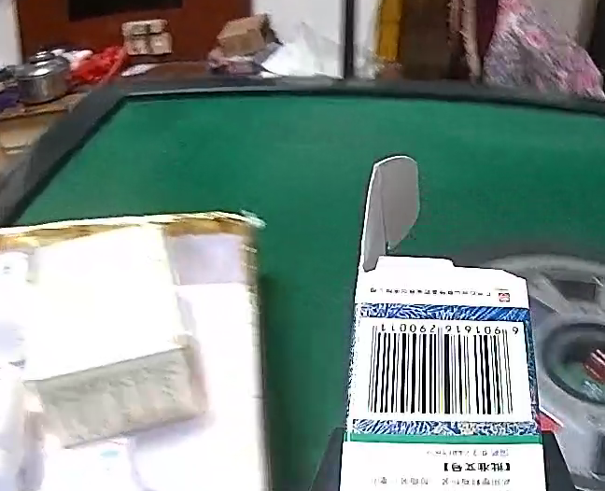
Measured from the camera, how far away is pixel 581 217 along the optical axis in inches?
15.08

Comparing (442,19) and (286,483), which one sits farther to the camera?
(442,19)

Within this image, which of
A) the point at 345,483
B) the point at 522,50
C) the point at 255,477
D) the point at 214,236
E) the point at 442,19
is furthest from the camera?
the point at 522,50

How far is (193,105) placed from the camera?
0.591 meters

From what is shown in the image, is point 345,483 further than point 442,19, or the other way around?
point 442,19

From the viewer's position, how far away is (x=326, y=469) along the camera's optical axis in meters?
0.092

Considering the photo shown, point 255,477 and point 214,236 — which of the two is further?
point 214,236

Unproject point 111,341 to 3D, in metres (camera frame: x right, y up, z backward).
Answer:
(-0.079, -0.036, -0.225)

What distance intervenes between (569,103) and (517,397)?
582mm

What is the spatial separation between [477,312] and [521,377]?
0.015 meters

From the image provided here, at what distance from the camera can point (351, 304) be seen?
0.311 m

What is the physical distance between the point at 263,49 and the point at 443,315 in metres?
2.000

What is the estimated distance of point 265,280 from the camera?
1.091 feet

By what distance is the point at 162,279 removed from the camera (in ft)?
0.849

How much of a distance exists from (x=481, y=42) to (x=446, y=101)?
791mm

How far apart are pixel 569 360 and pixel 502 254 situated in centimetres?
9.8

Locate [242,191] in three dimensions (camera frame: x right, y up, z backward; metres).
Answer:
(-0.045, 0.039, -0.422)

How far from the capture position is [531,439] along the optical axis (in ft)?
0.275

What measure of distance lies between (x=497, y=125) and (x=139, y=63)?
199.7 centimetres

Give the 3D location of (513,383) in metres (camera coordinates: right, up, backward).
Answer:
(0.035, -0.023, -0.091)

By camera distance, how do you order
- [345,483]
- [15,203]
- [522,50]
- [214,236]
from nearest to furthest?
[345,483] < [214,236] < [15,203] < [522,50]

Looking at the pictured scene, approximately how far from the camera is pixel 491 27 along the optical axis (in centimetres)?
124.7

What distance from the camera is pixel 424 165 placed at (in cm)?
45.5
